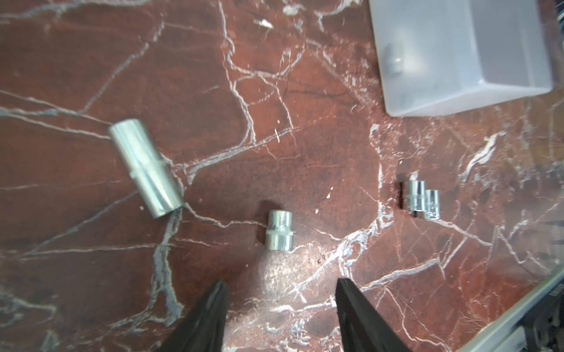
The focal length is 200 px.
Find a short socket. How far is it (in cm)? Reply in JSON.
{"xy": [279, 230], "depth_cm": 12.3}
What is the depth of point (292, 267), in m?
0.140
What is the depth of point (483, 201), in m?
0.239
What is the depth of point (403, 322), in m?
0.175
